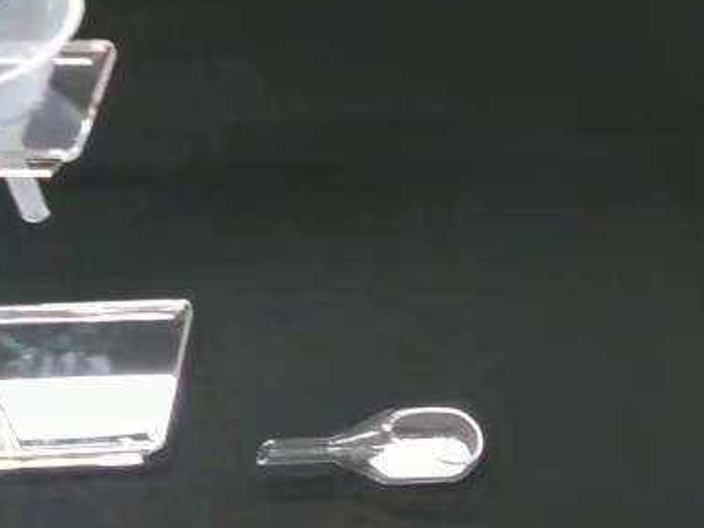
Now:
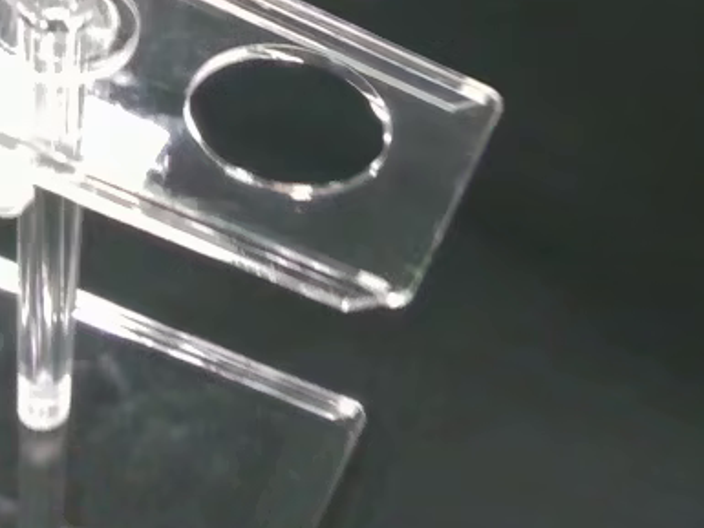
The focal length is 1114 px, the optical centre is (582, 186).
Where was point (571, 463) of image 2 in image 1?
[358, 296]
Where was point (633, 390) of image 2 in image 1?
[397, 238]
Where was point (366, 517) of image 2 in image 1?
[214, 373]
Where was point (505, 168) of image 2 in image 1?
[271, 131]
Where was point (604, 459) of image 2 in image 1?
[382, 286]
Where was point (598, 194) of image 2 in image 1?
[348, 124]
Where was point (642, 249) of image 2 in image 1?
[389, 148]
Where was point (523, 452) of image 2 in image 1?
[321, 301]
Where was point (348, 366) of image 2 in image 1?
[180, 291]
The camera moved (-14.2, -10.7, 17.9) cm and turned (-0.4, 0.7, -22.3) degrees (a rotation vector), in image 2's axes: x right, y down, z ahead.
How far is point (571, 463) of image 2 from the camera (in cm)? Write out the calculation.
Same point in image 1: (358, 296)
Lens distortion: small
With the camera's turn undone = (358, 296) rotated by (0.4, -0.7, 22.3) degrees = (321, 193)
Parallax in y = 193 - 463 = -270 px
Pixels from centre = 193 - 186 = 7 px
Depth = (focal length * move down - pixels from centre * move ahead) / parallax = (1114 * (-10.7) - 7 * 17.9) / (-270) = (-11919.8 - 125.3) / (-270) = -12045.1 / (-270) = 44.6 cm
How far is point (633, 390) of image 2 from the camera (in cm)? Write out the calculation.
Same point in image 1: (397, 238)
Lens distortion: small
With the camera's turn undone = (397, 238) rotated by (0.4, -0.7, 22.3) degrees = (379, 154)
Parallax in x = 379 - 633 = -254 px
Pixels from centre = 379 - 582 = -203 px
Depth = (focal length * move right - pixels from centre * move ahead) / parallax = (1114 * (-14.2) - (-203) * 17.9) / (-254) = (-15818.8 - (-3633.7)) / (-254) = -12185.1 / (-254) = 48.0 cm
